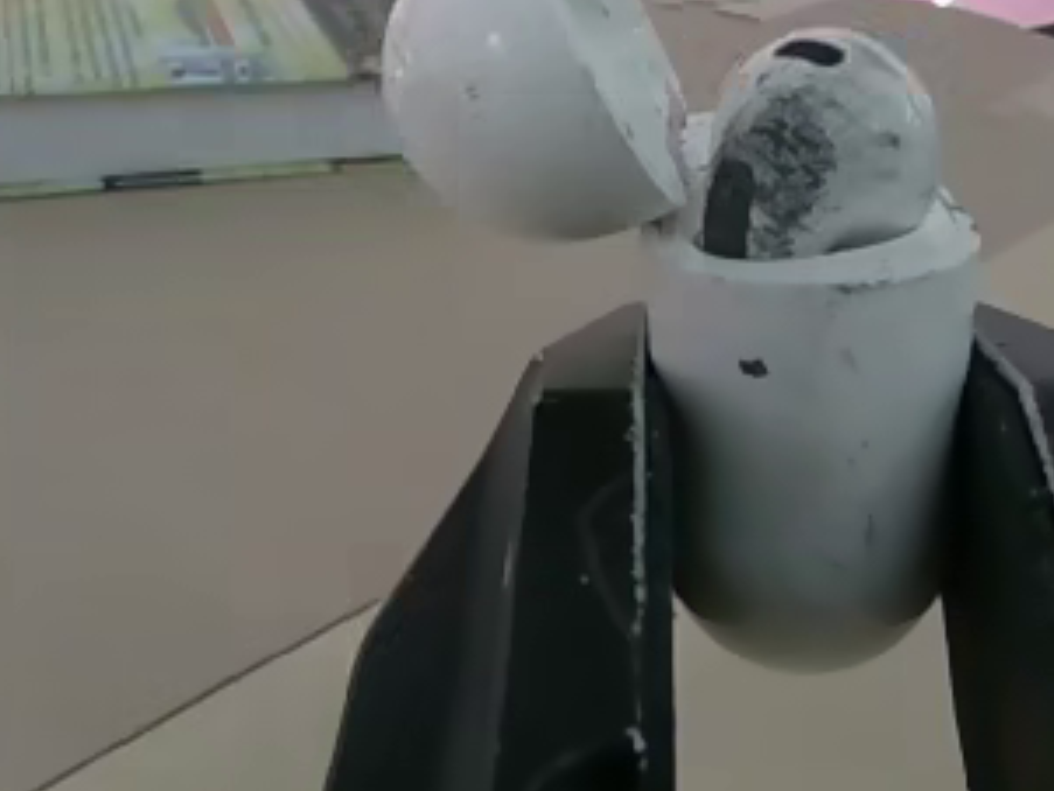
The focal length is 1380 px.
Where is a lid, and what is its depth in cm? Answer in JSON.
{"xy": [530, 89], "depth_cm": 7.7}
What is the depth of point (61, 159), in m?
0.412
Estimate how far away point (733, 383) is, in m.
0.079
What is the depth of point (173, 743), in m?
0.231
